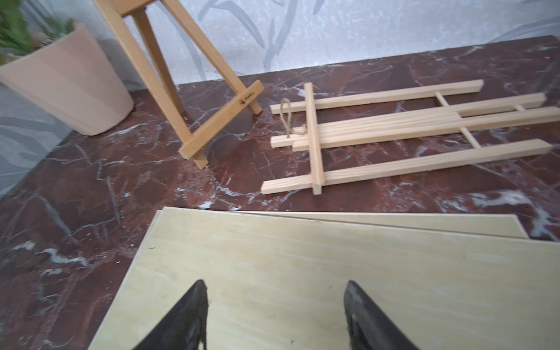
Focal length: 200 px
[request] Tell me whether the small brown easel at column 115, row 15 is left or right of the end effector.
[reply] It's left for the small brown easel at column 115, row 15.
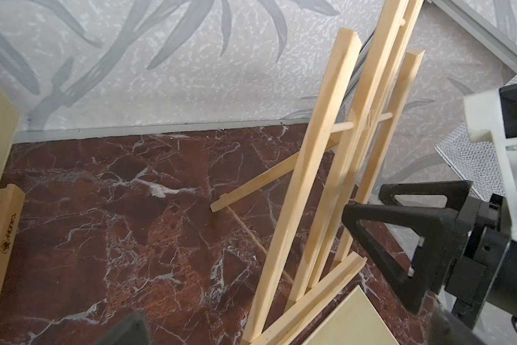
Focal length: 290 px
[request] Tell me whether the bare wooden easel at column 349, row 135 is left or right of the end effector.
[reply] It's right for the bare wooden easel at column 349, row 135.
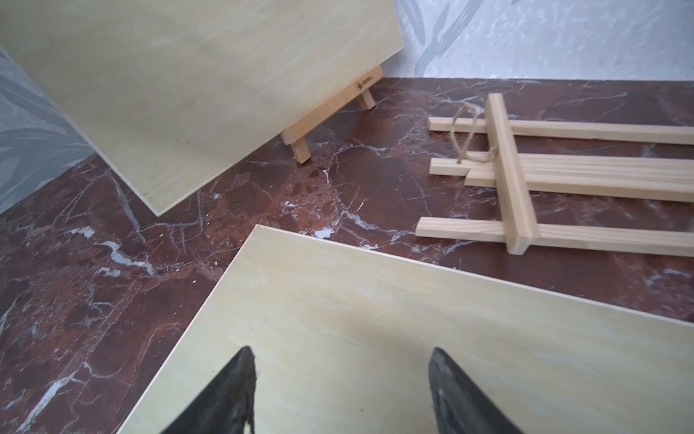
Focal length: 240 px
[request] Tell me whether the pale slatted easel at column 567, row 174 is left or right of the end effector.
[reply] It's right for the pale slatted easel at column 567, row 174.
